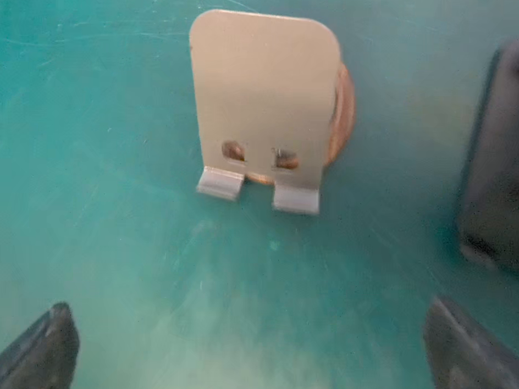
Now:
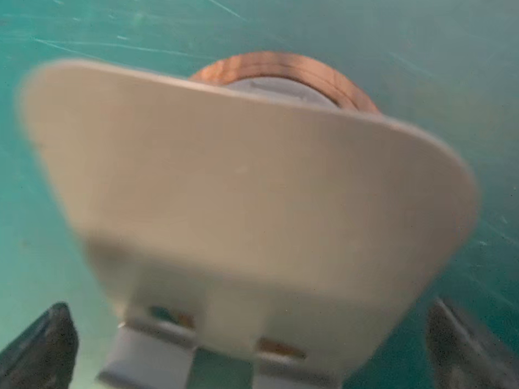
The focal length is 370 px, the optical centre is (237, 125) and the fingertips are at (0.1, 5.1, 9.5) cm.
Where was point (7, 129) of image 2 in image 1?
[130, 82]
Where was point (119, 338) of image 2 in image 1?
[205, 174]
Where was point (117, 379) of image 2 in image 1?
[205, 191]
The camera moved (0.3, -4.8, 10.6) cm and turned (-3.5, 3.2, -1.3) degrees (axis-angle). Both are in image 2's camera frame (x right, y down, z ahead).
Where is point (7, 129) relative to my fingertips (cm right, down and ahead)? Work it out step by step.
In image 1: (130, 82)
Lens distortion: small
Corrected for the turn = (130, 82) rotated by (3.5, -3.2, 1.3) degrees = (107, 55)
Shift in x = 107 − 7 = 100 px
Pixels from centre = 107 − 237 = -130 px
Depth = (focal length × move right − pixels from centre × move ahead) / shift = (370 × 0.3 − (-130) × 10.6) / 100 = (111 − (-1378)) / 100 = 1489 / 100 = 14.9 cm
Right of the camera = (x − centre x) × depth / focal length = (7 − 237) × 14.9 / 370 = -9.3 cm
Down from the camera = (y − centre y) × depth / focal length = (129 − 125) × 14.9 / 370 = 0.2 cm
Offset = (right, down, depth) − fingertips = (-9.3, 0.2, 14.9) − (0.1, 5.1, 9.5) = (-9.4, -4.9, 5.4) cm
Between the fingers? no
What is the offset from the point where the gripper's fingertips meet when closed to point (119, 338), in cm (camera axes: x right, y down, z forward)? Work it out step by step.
In image 1: (205, 174)
Lens distortion: small
Corrected for the turn = (205, 174) rotated by (3.5, -3.2, 1.3) degrees = (183, 150)
Shift in y = 150 − 338 = -188 px
Pixels from centre = 150 − 125 = 25 px
Depth = (focal length × move down − pixels from centre × move ahead) / shift = (370 × (-4.8) − 25 × 10.6) / (-188) = (-1776 − 265) / (-188) = -2041 / (-188) = 10.9 cm
Right of the camera ≈ -3.5 cm
Down from the camera ≈ 5.9 cm
Offset = (right, down, depth) − fingertips = (-3.5, 5.9, 10.9) − (0.1, 5.1, 9.5) = (-3.6, 0.8, 1.4) cm
Between the fingers? maybe
